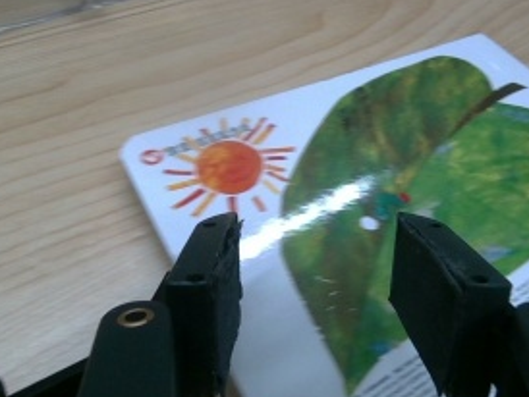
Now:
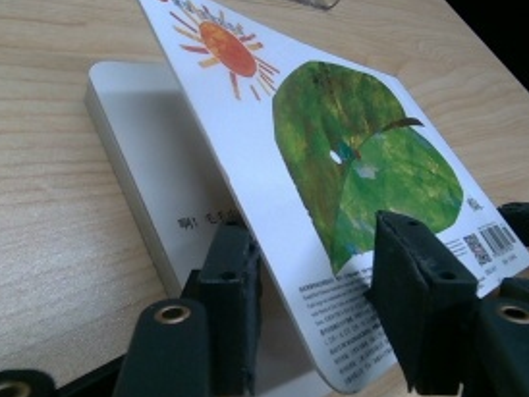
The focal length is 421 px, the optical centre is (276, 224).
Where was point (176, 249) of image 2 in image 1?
hidden
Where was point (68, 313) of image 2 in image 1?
hidden
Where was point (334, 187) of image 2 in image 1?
moved
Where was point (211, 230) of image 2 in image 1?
hidden
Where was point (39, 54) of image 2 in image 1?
[24, 130]
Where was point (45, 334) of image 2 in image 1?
out of view
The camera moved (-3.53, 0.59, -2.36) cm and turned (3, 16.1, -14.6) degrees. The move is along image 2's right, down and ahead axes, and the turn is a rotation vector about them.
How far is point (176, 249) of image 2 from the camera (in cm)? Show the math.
In image 1: hidden, so can't triangulate
Depth ~ 12.0 cm
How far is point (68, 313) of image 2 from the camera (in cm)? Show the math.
In image 1: hidden, so can't triangulate
Depth ~ 10.5 cm
